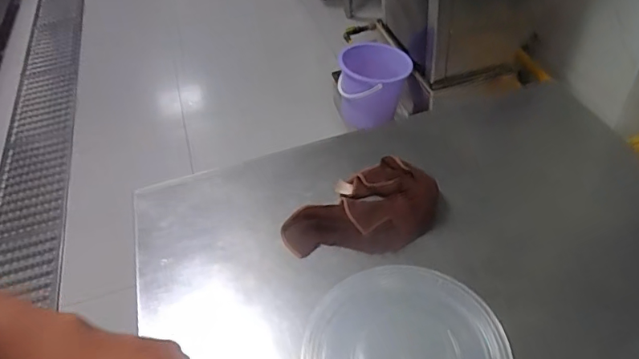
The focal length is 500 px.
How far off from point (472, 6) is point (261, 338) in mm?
1437

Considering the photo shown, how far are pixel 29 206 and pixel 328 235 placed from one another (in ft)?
5.58

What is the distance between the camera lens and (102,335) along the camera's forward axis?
376 mm

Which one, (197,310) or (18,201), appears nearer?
(197,310)

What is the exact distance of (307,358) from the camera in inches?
24.01

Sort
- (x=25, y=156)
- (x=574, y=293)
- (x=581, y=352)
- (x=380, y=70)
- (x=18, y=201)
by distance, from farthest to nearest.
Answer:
(x=25, y=156), (x=18, y=201), (x=380, y=70), (x=574, y=293), (x=581, y=352)

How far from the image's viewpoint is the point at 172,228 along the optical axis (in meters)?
0.77

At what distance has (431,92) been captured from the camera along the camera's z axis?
1743 millimetres

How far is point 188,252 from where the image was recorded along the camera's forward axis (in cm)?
74.9

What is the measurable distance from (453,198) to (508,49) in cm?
111.8

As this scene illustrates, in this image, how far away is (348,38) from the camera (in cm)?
264.7

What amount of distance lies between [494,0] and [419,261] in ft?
4.23

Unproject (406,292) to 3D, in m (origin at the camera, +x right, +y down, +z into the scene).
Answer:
(0.111, 0.144, 0.646)

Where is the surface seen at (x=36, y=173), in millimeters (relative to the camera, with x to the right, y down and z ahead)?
(-1230, -26, 2193)

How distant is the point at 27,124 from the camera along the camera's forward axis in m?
2.47

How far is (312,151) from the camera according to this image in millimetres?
893

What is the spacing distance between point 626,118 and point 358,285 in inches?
61.61

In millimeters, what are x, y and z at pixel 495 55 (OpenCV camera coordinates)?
(590, -415, 1690)

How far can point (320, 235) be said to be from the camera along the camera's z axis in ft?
2.42

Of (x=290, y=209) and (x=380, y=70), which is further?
(x=380, y=70)

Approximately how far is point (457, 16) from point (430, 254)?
1240mm

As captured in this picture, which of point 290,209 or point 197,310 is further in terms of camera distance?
point 290,209

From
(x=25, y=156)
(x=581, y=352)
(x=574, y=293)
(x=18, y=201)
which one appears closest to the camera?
(x=581, y=352)
